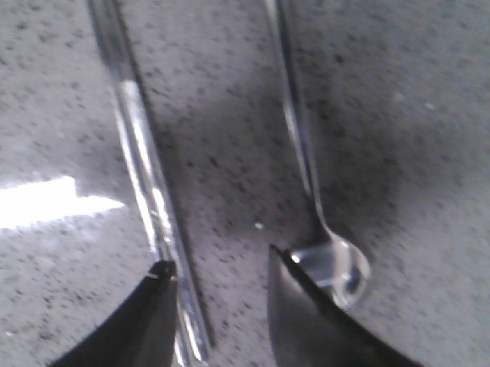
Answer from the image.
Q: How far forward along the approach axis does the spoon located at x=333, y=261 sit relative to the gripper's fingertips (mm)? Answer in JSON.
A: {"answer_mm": 45}
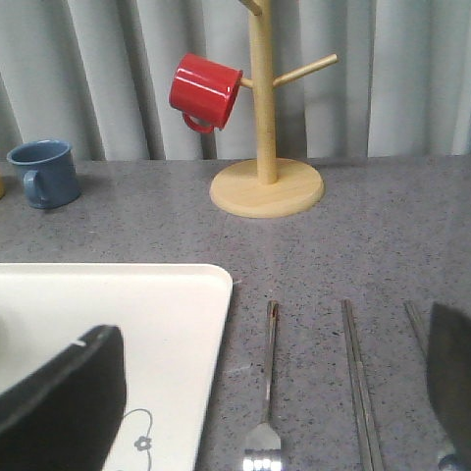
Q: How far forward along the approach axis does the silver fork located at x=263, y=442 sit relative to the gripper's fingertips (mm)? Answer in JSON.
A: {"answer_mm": 160}
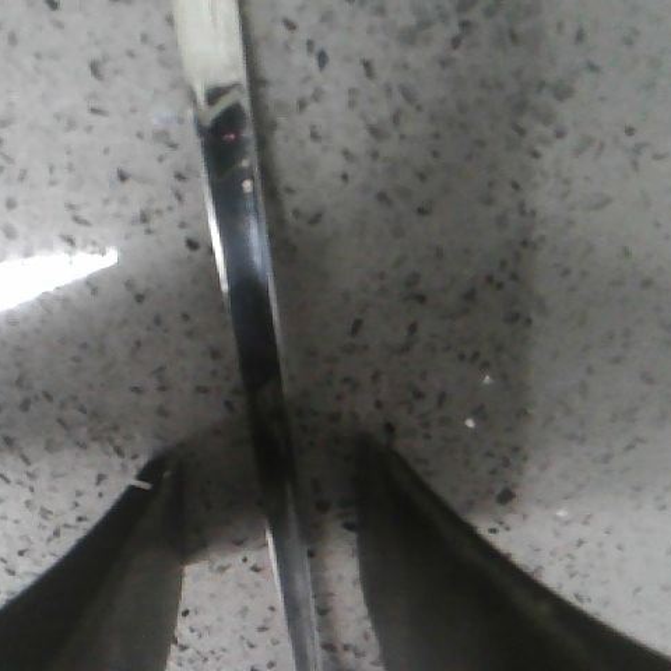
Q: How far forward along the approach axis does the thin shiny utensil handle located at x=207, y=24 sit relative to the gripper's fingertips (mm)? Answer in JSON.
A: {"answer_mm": 9}
